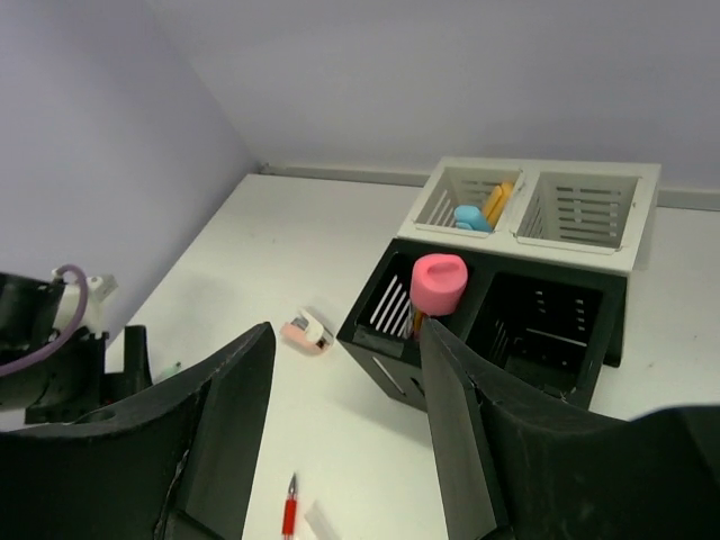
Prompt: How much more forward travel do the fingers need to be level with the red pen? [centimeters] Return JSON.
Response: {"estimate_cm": 2.1}

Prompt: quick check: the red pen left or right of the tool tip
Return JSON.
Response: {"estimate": "left"}

